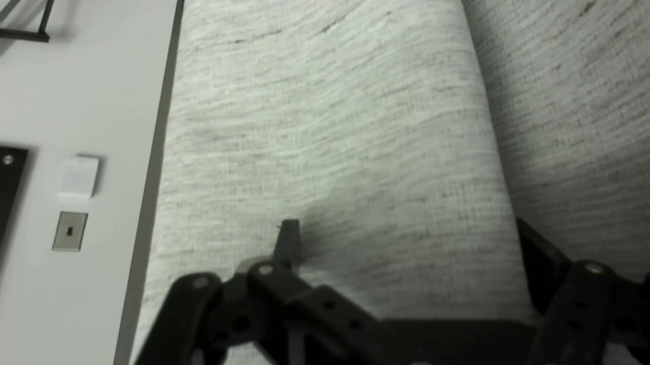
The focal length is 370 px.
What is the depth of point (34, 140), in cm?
111.9
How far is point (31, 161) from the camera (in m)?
1.101
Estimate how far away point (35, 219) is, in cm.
106.4
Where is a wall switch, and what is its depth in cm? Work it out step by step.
Location: (71, 227)
Edges: (65, 251), (74, 212)
Apparent size = √((74 − 65)² + (251 − 212)²) = 40 px
Actual size ≈ 11.3 cm
Distance = focal length × actual size ÷ apparent size = 370 × 11.3 ÷ 40 = 104.5 cm
